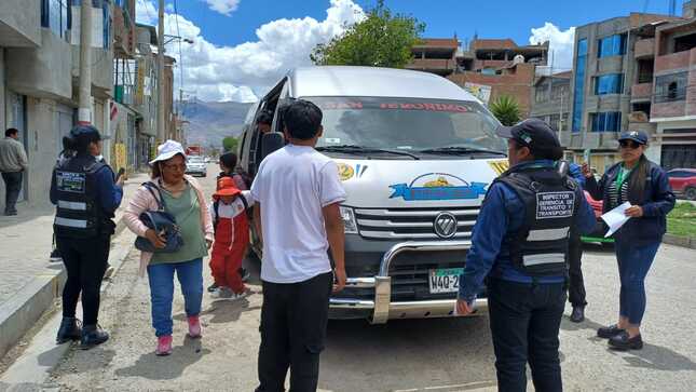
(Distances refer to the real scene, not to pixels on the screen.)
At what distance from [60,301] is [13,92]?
8.96 meters

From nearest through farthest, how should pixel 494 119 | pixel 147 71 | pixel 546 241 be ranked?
pixel 546 241 → pixel 494 119 → pixel 147 71

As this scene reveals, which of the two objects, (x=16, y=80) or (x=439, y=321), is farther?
(x=16, y=80)

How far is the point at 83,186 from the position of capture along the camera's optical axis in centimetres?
430

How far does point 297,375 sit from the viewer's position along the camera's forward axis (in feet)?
9.98

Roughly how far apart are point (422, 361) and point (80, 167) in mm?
2998

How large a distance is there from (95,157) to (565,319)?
4.54 metres

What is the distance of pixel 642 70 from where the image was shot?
44.5 metres

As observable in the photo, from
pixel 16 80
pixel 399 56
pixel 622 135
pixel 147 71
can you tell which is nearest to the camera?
pixel 622 135

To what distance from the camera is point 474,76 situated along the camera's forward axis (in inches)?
2864

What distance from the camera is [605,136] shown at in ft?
152

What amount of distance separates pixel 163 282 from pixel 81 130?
4.34 ft

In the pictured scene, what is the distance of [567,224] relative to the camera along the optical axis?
3072mm

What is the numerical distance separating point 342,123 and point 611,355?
2.95 meters

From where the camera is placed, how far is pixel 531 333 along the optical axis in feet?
10.3

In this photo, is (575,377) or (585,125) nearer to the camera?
(575,377)

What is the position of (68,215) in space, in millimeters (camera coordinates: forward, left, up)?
(4324, 2120, -147)

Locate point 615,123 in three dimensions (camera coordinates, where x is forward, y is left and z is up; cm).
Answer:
(4528, -2126, 574)

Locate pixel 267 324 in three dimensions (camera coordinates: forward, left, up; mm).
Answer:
(3131, 444, -705)

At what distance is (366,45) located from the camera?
80.0ft

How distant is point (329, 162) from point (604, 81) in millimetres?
49202

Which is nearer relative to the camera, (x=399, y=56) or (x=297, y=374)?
(x=297, y=374)

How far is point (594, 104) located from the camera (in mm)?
47375
